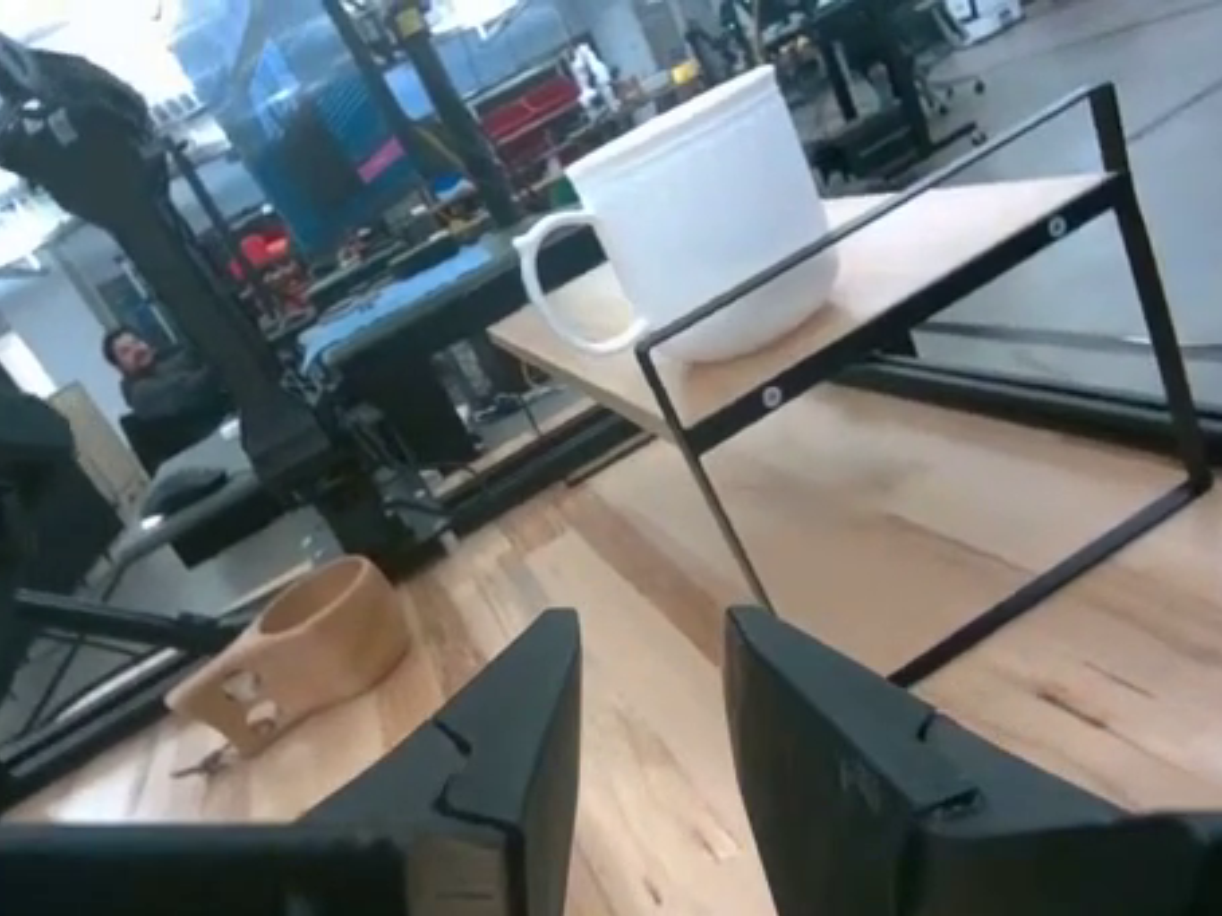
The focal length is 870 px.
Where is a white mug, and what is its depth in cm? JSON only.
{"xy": [699, 197], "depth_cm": 30.7}
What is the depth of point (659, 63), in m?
4.249
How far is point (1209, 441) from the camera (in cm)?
38.2
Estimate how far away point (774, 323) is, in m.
0.328
